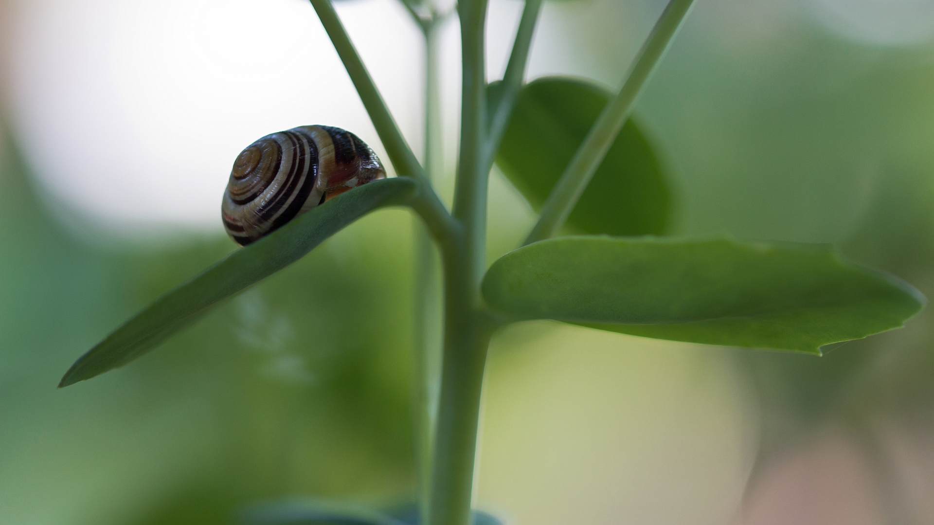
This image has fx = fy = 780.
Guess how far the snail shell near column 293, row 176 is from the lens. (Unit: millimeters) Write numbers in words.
eighty-eight millimetres

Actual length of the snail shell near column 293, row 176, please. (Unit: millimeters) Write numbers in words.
eighteen millimetres

